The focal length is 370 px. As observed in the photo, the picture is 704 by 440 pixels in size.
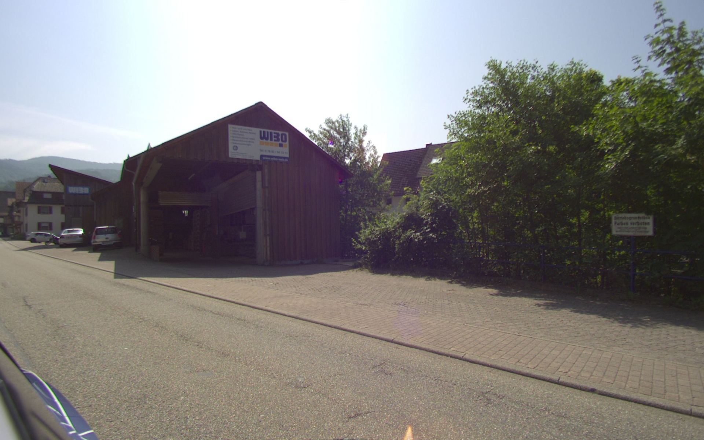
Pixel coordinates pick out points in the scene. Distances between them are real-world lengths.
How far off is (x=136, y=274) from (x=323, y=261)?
29.2ft

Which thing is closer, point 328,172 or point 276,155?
point 276,155

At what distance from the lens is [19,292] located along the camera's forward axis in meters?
8.57

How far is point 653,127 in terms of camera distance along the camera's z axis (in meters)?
7.40

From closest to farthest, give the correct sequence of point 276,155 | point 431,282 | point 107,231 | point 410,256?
point 431,282 < point 410,256 < point 276,155 < point 107,231

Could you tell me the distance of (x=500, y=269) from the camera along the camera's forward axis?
454 inches

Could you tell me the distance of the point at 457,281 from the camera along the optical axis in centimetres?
1133

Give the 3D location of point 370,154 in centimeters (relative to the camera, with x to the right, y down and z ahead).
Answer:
(131, -349, 2034)

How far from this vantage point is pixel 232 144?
55.8 feet

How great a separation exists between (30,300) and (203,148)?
985 centimetres

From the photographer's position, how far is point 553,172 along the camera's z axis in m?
9.39

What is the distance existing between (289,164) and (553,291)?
13.1 m

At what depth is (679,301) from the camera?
7.55 meters

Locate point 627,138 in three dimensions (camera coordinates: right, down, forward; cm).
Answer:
(593, -165, 773)

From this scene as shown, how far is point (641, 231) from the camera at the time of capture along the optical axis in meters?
8.21

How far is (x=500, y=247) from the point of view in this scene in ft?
40.2

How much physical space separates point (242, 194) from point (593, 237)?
16.1m

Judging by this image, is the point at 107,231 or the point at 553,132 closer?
the point at 553,132

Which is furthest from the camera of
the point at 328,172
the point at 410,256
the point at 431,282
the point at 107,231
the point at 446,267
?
the point at 107,231

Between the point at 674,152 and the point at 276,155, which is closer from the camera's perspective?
the point at 674,152

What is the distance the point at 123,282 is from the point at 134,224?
17024 mm

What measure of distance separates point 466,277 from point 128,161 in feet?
65.8

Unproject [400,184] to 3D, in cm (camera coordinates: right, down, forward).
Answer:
(614, -375, 4133)
